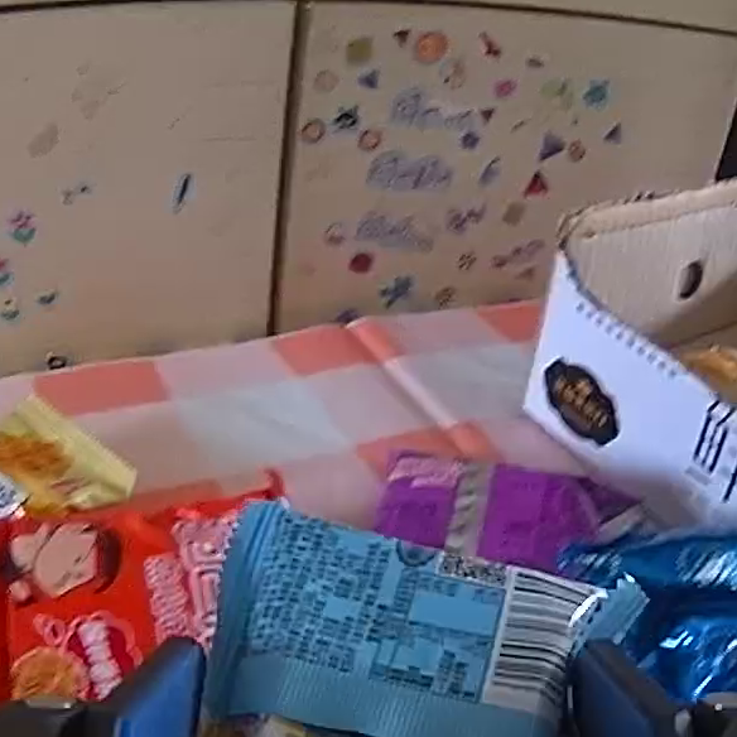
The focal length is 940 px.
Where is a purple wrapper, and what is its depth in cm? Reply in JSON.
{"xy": [506, 504], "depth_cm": 29.0}
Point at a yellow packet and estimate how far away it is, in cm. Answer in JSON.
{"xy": [1, 491], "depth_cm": 29.2}
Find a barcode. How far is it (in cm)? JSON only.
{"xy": [536, 644], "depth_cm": 14.4}
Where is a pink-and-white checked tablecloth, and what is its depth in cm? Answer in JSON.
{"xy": [279, 384], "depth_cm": 40.0}
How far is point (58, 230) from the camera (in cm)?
36.5
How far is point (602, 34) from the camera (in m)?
0.420
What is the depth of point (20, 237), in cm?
35.9
